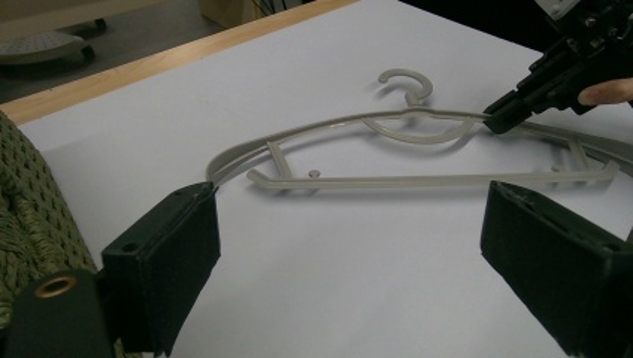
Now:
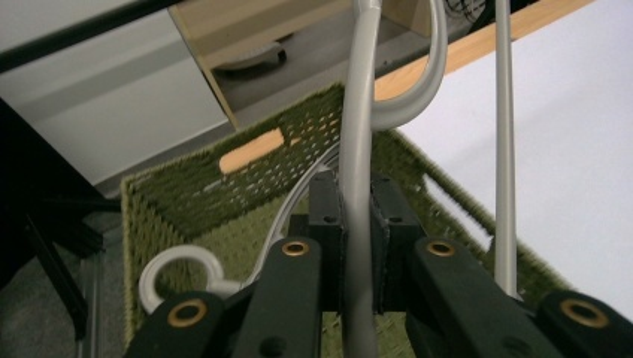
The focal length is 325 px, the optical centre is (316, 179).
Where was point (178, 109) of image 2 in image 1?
out of view
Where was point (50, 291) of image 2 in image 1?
out of view
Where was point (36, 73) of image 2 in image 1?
out of view
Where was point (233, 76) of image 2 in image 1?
[13, 75]
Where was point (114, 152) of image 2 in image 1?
out of view
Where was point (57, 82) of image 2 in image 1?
out of view
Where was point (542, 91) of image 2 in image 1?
[283, 79]
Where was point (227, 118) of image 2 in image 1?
out of view
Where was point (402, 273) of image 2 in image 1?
on the gripper
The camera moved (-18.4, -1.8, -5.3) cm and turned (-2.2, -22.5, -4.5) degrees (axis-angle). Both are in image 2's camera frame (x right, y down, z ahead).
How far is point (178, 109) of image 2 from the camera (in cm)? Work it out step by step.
In image 1: out of view, so can't triangulate
Depth ≈ 138.2 cm
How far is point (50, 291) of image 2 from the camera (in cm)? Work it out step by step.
In image 1: out of view, so can't triangulate
Depth ≈ 114.9 cm
